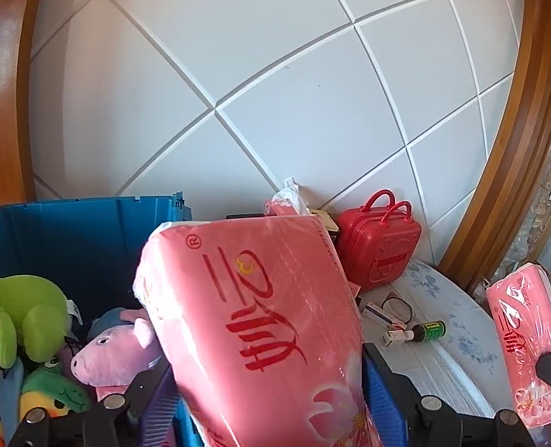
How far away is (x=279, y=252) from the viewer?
0.353 ft

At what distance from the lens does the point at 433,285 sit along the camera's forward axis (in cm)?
100.8

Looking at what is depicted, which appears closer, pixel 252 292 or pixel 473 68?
pixel 252 292

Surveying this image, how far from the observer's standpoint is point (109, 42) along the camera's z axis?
46.2 cm

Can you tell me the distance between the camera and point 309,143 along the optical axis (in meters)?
0.753

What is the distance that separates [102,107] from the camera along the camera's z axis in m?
0.530

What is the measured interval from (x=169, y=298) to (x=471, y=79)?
1.161 m

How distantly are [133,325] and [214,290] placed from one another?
0.284 m

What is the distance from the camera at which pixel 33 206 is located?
0.407m

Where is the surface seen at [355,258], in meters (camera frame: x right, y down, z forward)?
(0.215, 0.092, 0.760)

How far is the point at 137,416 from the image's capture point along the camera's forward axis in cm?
6.1

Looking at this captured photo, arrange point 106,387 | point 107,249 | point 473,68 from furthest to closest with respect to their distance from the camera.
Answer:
point 473,68 > point 107,249 > point 106,387

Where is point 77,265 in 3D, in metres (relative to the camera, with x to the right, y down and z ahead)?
(-0.399, 0.069, 0.483)

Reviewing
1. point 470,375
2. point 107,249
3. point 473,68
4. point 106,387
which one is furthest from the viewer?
point 473,68

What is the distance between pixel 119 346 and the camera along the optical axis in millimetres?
271

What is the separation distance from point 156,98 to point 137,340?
515mm

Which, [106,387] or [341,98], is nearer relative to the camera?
[106,387]

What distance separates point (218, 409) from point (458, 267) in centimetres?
140.1

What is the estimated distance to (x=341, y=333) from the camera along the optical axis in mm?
101

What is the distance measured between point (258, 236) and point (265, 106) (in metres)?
0.625

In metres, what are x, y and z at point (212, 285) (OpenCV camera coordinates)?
(-0.020, 0.019, 0.088)

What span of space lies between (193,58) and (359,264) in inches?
26.06

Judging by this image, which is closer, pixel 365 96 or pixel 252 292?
pixel 252 292
